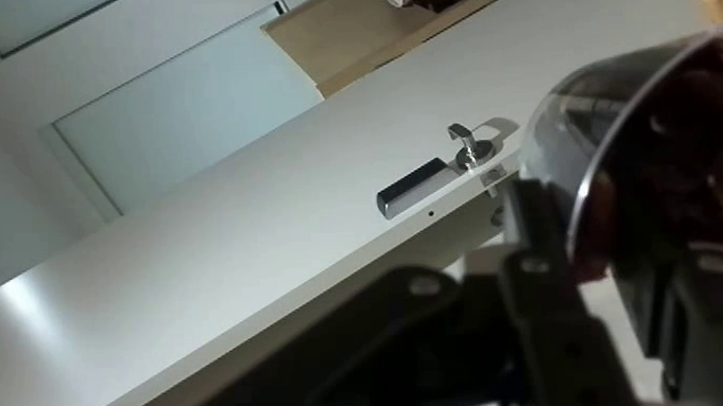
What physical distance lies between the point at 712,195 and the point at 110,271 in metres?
2.149

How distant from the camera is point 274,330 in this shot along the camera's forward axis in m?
1.705

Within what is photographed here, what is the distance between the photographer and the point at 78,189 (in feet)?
16.314

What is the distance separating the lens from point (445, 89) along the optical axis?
6.760 ft

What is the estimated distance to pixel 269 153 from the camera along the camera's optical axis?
230.9cm

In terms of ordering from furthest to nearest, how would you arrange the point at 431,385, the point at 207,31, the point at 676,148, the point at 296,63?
the point at 207,31 > the point at 296,63 > the point at 676,148 > the point at 431,385

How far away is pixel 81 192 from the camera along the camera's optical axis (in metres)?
4.982

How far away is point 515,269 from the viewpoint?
0.126 m

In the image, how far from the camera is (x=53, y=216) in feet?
16.230

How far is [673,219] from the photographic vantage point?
0.483 ft

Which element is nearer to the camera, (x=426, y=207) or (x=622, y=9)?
(x=426, y=207)

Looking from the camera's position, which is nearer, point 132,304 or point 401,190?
point 401,190

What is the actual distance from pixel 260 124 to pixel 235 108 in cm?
19.7

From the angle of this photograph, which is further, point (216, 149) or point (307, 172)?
point (216, 149)

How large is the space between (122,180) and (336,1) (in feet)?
5.694

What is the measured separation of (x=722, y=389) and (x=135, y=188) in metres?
5.177

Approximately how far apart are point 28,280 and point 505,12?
1.629 metres

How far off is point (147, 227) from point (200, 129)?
2.835m

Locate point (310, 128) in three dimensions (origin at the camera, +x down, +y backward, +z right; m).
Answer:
(-0.220, -2.309, -0.147)

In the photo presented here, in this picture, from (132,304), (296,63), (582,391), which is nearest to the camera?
(582,391)

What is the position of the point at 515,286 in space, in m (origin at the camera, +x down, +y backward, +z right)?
(0.013, -0.121, 0.024)

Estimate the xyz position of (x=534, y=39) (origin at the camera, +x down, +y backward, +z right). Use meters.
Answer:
(-0.441, -2.044, 0.466)

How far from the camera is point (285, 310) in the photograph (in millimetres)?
1657
